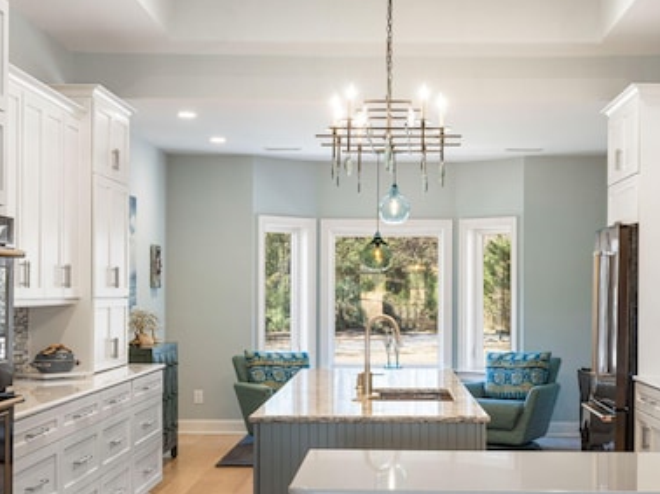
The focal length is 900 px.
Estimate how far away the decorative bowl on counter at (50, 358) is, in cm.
491.0
